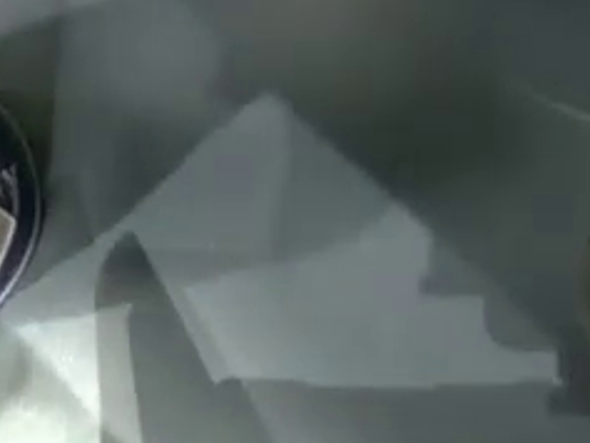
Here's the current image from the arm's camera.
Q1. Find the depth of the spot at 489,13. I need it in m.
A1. roughly 0.211 m

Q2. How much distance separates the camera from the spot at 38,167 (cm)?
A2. roughly 20.1 cm

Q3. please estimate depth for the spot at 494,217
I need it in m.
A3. roughly 0.196 m

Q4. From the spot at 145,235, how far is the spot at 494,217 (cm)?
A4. roughly 8.3 cm

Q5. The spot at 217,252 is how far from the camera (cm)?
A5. roughly 19.4 cm

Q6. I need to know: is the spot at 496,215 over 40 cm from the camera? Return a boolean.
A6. false

